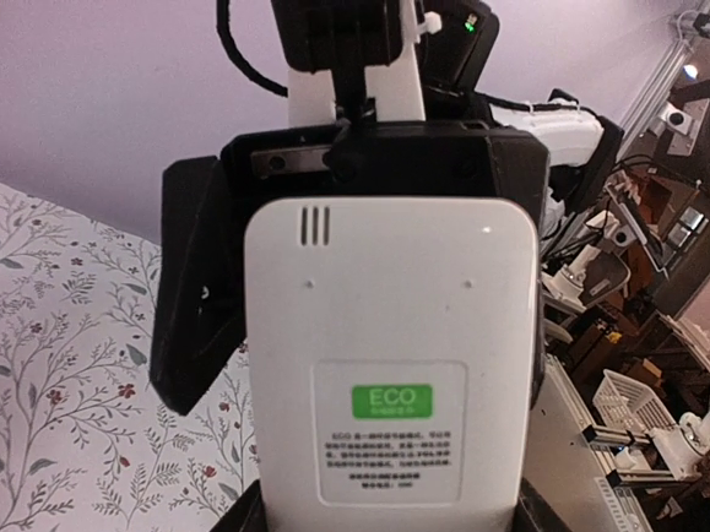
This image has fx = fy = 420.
Give me the depth of the floral table cover near column 114, row 483. (in cm) Leave out the unit.
=> 27.4
If you stretched a string from the floral table cover near column 114, row 483 straight to the small green label near column 379, row 401, how long would it be? (in cm) Leave out the unit.
=> 33.4
